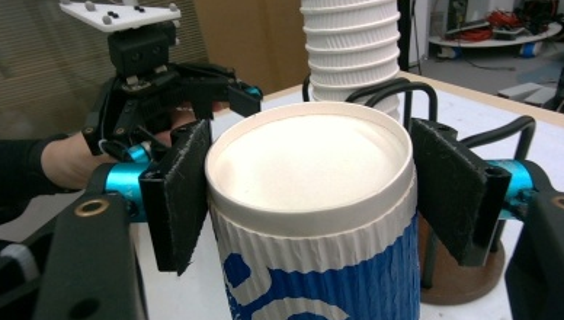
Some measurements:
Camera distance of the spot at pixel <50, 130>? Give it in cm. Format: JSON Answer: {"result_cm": 230.2}
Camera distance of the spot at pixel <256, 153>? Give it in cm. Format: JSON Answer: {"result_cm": 9.9}
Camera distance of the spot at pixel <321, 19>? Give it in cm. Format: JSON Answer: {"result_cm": 23.8}
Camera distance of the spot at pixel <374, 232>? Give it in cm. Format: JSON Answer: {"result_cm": 7.7}
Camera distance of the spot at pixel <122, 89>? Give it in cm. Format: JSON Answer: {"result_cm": 25.3}
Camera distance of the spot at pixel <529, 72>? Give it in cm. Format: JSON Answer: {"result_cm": 213.7}
